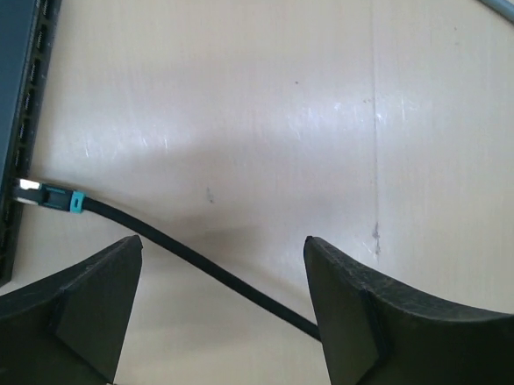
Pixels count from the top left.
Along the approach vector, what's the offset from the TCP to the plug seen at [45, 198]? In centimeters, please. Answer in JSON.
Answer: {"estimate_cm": 2.9}
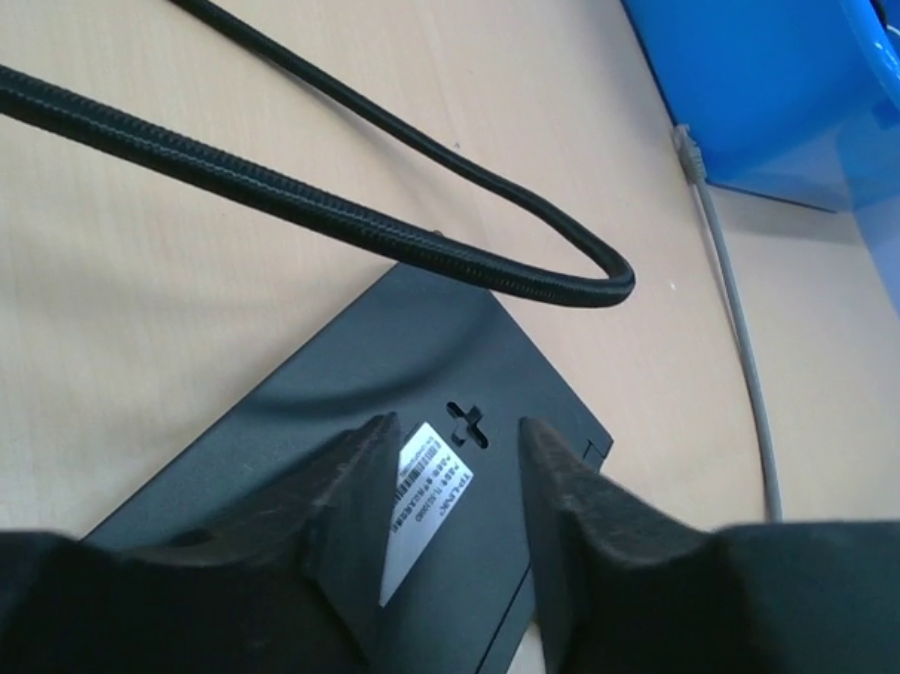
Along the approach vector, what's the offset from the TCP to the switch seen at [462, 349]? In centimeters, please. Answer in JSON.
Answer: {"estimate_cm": 3.7}
